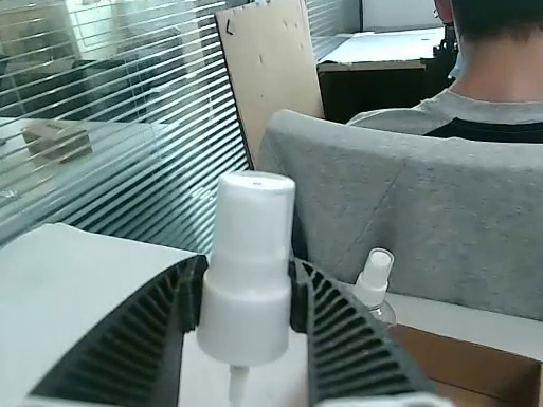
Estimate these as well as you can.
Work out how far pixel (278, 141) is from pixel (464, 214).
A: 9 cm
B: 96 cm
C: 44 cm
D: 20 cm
D

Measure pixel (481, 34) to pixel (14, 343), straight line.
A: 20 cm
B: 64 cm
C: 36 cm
B

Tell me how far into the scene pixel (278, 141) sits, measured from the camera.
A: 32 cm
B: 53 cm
B

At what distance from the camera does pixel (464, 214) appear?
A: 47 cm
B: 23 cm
A

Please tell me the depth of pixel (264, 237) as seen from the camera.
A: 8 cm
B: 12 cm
B

